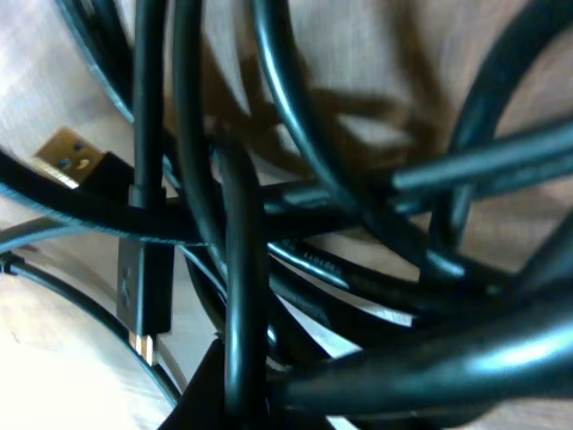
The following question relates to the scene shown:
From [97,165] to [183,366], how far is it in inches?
3.51

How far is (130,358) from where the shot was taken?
0.164 metres

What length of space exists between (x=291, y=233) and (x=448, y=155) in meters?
0.033

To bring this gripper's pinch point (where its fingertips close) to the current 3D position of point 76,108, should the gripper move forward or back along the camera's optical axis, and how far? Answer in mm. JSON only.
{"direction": "forward", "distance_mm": 18}

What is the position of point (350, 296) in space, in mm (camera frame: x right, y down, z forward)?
(15, 20, 97)

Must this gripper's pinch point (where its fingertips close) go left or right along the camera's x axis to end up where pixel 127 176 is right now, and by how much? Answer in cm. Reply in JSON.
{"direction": "left", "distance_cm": 3.3}

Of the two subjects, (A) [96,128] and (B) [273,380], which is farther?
(A) [96,128]

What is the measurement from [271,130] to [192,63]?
22mm

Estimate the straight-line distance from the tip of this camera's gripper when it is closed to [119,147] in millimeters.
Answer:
70

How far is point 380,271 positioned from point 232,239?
0.137ft

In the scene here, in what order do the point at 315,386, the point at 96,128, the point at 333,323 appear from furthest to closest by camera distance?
the point at 96,128 → the point at 333,323 → the point at 315,386

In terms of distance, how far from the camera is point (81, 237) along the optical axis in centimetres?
14.0

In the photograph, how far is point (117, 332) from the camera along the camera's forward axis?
0.154 metres

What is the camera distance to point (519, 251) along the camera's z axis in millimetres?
75

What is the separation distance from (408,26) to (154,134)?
54 millimetres

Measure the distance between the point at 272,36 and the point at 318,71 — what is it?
1.2 centimetres

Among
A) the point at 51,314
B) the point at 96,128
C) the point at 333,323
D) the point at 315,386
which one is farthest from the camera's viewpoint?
the point at 51,314

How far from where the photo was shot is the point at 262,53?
0.235 ft

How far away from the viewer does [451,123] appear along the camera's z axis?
0.071 meters

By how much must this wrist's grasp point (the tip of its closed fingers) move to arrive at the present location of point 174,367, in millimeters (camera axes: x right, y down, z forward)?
(-35, 25, 54)

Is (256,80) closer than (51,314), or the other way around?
(256,80)

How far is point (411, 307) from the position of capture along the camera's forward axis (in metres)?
0.079

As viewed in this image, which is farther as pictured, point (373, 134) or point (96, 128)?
point (96, 128)

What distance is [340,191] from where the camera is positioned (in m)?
0.073

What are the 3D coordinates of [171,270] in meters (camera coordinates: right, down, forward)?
(-0.029, 0.014, 0.096)

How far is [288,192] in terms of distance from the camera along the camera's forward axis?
0.081 metres

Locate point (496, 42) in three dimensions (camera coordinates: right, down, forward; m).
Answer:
(0.033, -0.027, 0.063)
